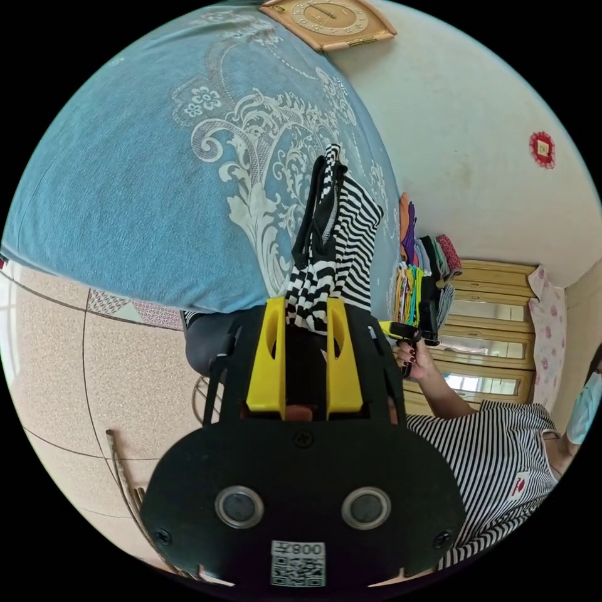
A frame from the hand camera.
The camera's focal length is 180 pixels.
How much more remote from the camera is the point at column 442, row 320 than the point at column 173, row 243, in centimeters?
About 177.5 centimetres further away.
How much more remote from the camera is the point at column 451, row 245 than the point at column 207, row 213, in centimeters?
About 192.4 centimetres further away.
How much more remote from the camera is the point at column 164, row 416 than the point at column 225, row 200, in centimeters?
About 67.6 centimetres further away.
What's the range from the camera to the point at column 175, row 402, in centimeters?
Roughly 100.9 centimetres from the viewpoint.
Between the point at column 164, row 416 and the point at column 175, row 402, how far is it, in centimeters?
Approximately 15.8 centimetres.
